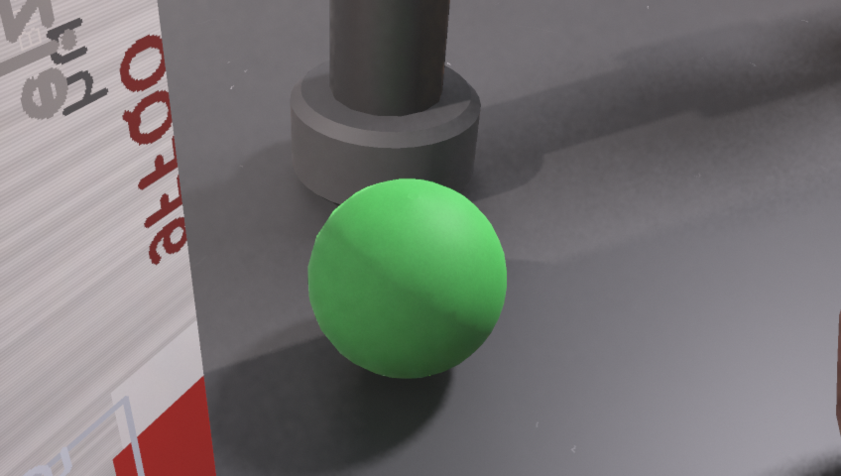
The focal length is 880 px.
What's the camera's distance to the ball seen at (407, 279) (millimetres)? approx. 223 mm
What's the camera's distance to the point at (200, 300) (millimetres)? approx. 281 mm
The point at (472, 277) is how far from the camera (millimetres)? approx. 229 mm
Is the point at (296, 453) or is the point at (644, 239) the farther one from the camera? the point at (644, 239)
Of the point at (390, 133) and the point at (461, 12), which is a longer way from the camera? the point at (461, 12)
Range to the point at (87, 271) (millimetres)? approx. 150 mm
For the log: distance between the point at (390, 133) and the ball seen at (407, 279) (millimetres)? approx. 93 mm
